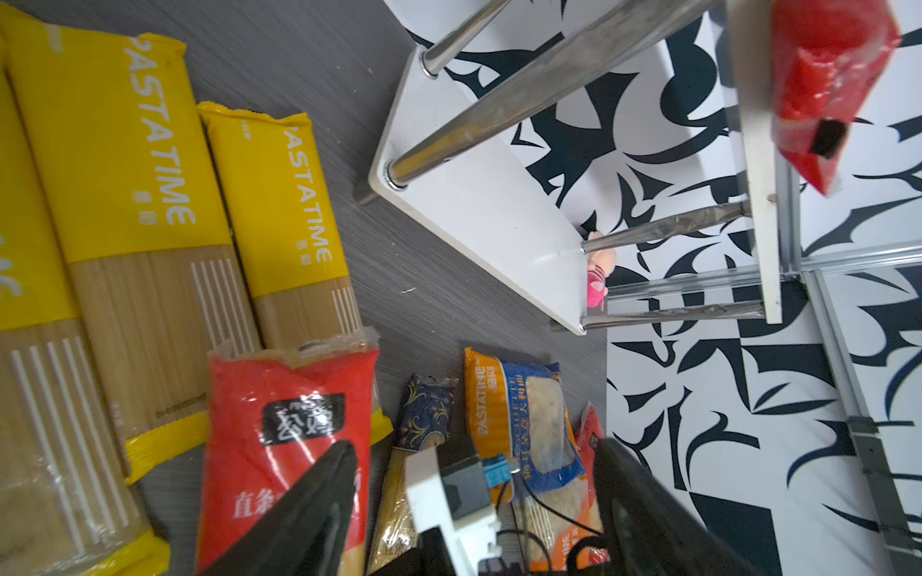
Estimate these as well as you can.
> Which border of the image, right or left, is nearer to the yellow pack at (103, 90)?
Left.
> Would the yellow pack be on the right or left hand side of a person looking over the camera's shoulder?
Left.
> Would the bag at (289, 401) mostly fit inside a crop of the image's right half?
No.
